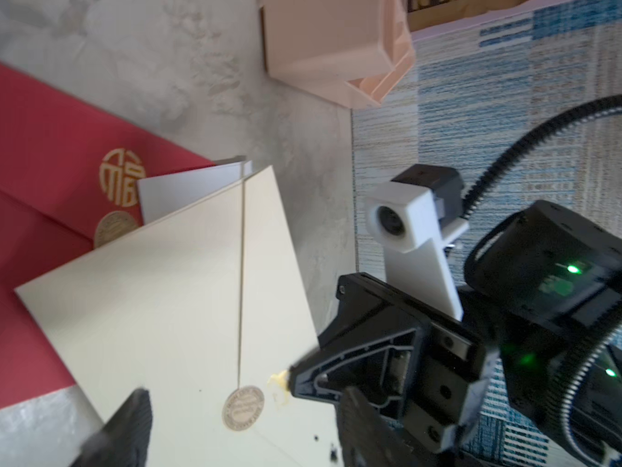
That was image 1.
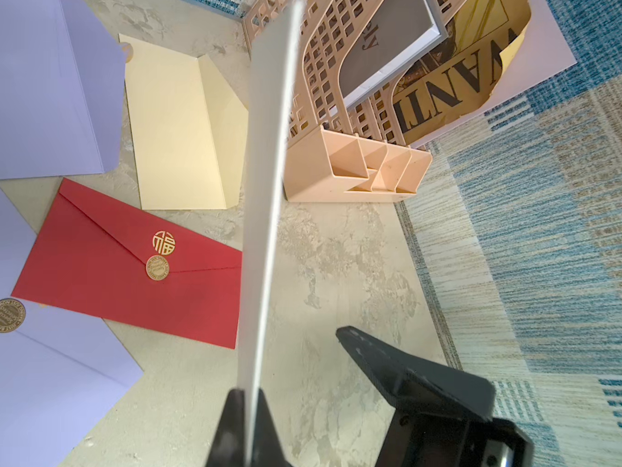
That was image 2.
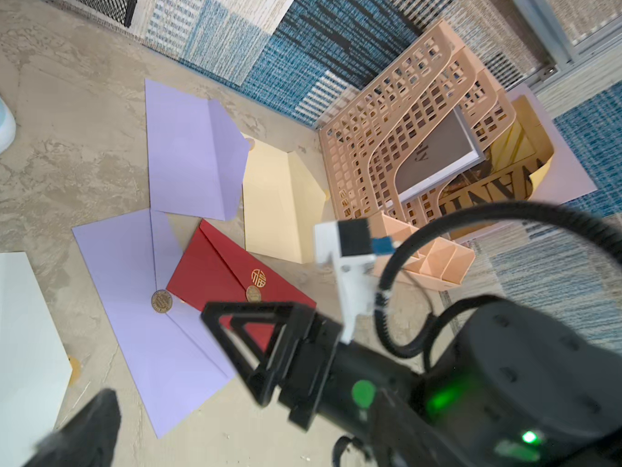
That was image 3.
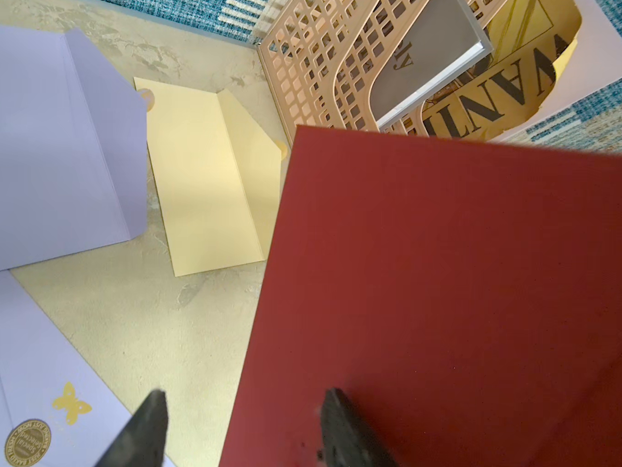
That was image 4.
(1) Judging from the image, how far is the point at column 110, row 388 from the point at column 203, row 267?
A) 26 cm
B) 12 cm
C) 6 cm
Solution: B
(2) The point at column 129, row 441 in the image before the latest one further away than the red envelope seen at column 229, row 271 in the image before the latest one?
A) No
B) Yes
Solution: A
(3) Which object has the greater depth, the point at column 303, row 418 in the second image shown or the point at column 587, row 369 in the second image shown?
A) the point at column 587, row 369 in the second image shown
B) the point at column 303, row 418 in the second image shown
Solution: A
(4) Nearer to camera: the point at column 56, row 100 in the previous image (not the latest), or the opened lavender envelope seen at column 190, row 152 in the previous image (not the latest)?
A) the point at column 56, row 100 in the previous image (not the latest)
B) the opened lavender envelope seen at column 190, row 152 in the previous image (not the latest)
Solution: A
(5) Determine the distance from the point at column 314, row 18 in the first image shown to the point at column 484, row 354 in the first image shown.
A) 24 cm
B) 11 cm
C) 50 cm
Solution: A
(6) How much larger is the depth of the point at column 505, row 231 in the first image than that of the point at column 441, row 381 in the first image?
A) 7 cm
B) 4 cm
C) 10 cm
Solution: B
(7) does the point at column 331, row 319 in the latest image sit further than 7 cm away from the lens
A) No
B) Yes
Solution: B
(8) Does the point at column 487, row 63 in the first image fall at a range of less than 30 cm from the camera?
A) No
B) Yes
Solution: A
